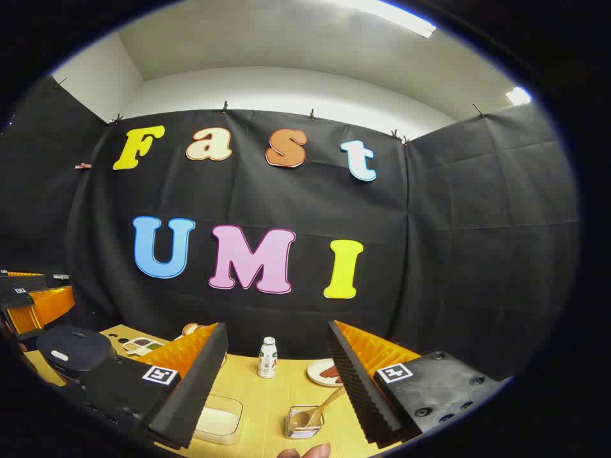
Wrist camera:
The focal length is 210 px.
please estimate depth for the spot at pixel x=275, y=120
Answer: about 104.5 cm
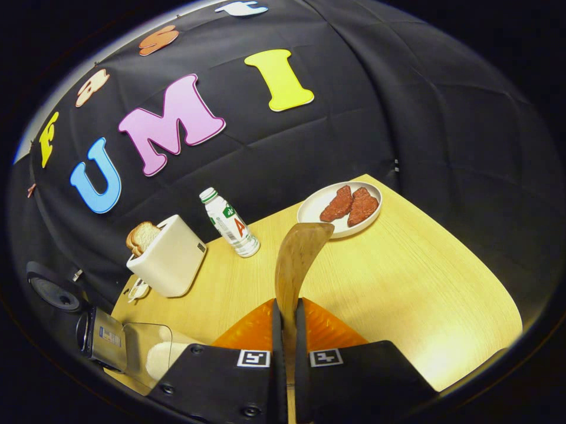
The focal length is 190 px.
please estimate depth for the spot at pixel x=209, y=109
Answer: about 52.0 cm
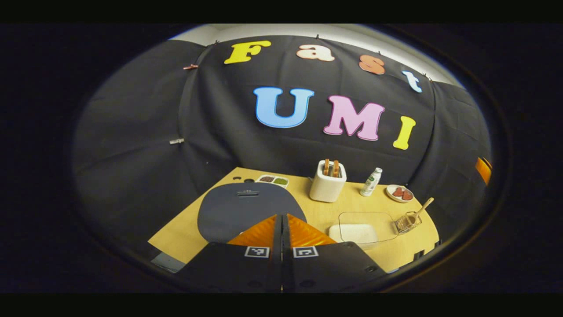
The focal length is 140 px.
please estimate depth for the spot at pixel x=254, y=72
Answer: about 64.2 cm
